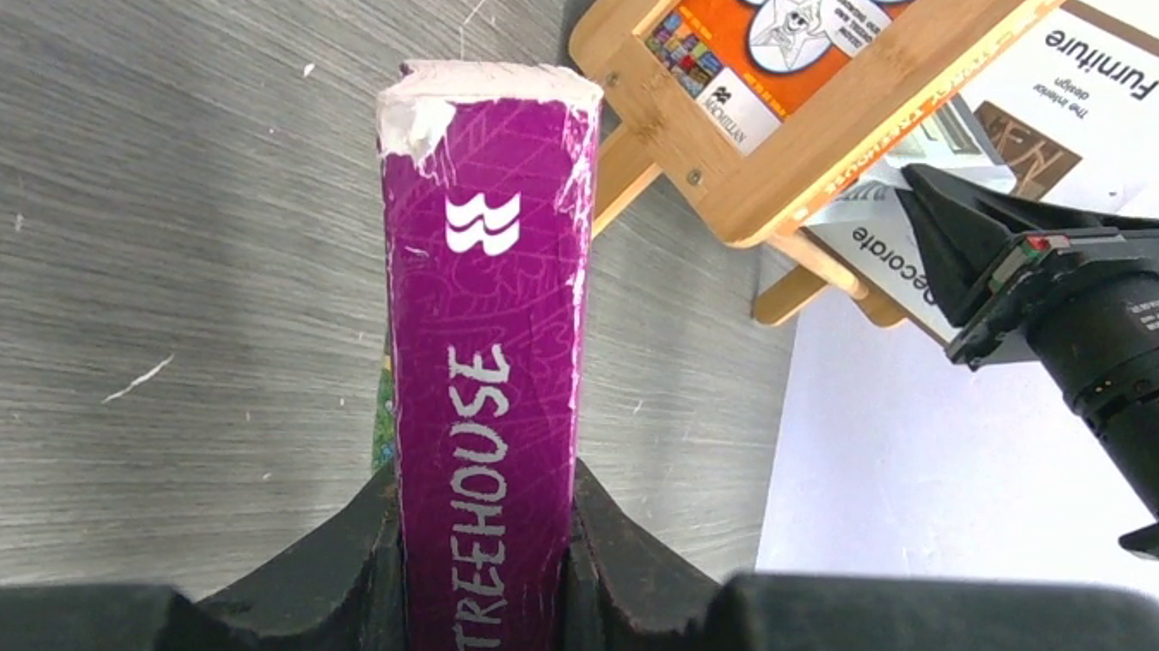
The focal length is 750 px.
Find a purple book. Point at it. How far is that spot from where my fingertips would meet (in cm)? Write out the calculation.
Where the fingertips would meet: pixel (482, 467), depth ≈ 14.9 cm
Purple book: pixel (487, 124), depth ≈ 7.5 cm
Forward = object depth - fingertip depth = 7.5 - 14.9 = -7.4 cm
Right of the fingertips ≈ 0.2 cm
Down from the fingertips ≈ -4.3 cm
Total distance = √(forward² + right² + down²) = √((-7.4)² + 0.2² + (-4.3)²) = 8.6 cm
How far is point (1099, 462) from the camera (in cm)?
63.4
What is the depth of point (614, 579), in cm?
8.1
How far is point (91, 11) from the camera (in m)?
0.20
